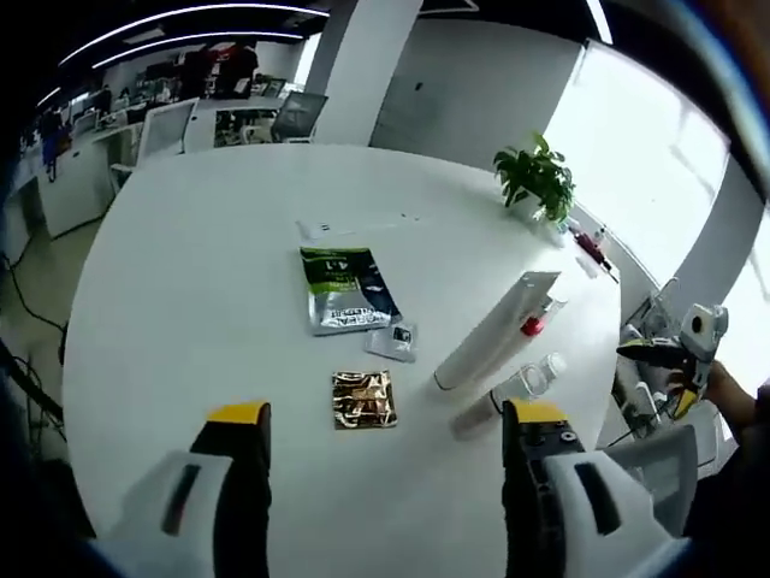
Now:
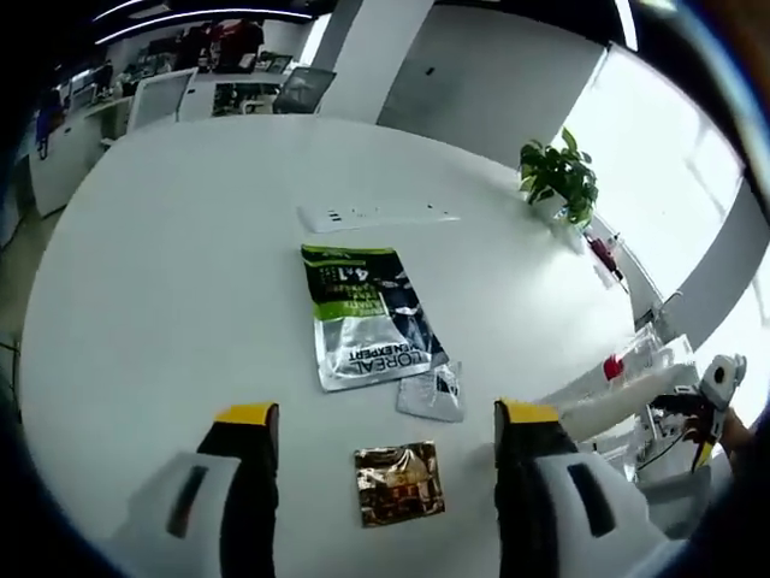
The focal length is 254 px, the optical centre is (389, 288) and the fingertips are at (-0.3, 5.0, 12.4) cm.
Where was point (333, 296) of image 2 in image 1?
[322, 279]
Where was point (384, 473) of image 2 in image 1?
[351, 389]
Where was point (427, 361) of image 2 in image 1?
[387, 320]
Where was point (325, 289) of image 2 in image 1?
[316, 275]
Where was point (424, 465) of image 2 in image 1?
[381, 387]
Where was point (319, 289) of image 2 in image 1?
[312, 275]
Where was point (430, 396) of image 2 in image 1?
[388, 342]
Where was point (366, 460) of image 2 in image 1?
[339, 379]
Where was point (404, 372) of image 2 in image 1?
[370, 326]
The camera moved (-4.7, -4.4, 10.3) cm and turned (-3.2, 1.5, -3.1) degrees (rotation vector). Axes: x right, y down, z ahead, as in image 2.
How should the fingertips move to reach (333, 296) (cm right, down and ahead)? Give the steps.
Match in image 1: (322, 279)
Lens distortion: small
With the camera's turn undone = (322, 279) rotated by (3.2, -1.5, 3.1) degrees = (316, 261)
Shift in y = 261 - 296 = -35 px
Pixels from centre = 261 - 288 = -27 px
Depth = (focal length · move down - pixels from centre · move ahead) / shift = (254 · (-4.4) - (-27) · 10.3) / (-35) = (-1117.6 - (-278.1)) / (-35) = -839.5 / (-35) = 24.0 cm
Right of the camera = (x - centre x) · depth / focal length = (333 - 389) · 24.0 / 254 = -5.3 cm
Down from the camera = (y - centre y) · depth / focal length = (296 - 288) · 24.0 / 254 = 0.8 cm
Offset = (right, down, depth) - fingertips = (-5.3, 0.8, 24.0) - (-0.3, 5.0, 12.4) = (-5.0, -4.2, 11.6) cm
Between the fingers? no
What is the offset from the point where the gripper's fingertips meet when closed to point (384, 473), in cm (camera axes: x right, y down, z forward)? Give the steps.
Match in image 1: (351, 389)
Lens distortion: too large to triangulate
Depth by eye ≈ 14.6 cm
Right of the camera ≈ -0.4 cm
Down from the camera ≈ 13.2 cm
Offset = (right, down, depth) - fingertips = (-0.4, 13.2, 14.6) - (-0.3, 5.0, 12.4) = (-0.1, 8.2, 2.2) cm
Between the fingers? no
